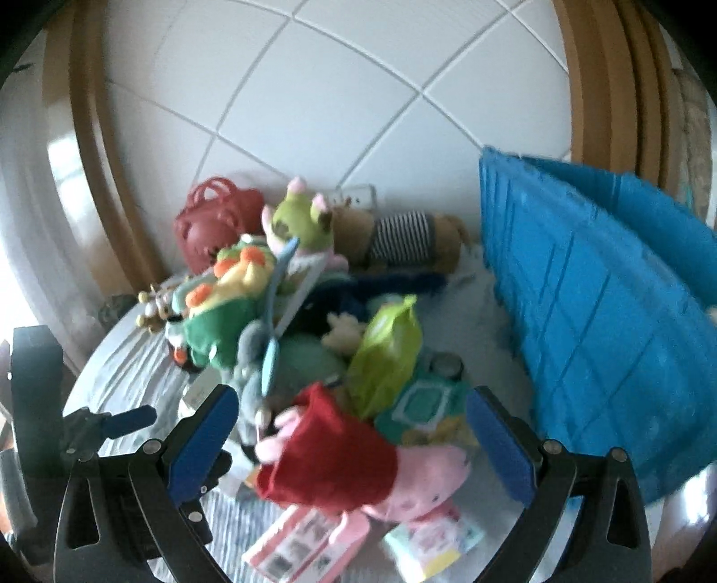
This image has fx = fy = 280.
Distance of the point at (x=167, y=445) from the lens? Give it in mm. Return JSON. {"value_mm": 64}
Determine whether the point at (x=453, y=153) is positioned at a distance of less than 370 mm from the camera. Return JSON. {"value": false}
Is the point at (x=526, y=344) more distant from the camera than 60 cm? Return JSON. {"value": false}
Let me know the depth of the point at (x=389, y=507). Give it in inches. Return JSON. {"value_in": 7.7}
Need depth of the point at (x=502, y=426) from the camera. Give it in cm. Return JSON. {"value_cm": 7.6}
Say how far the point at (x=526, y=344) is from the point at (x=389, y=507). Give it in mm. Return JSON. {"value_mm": 244}
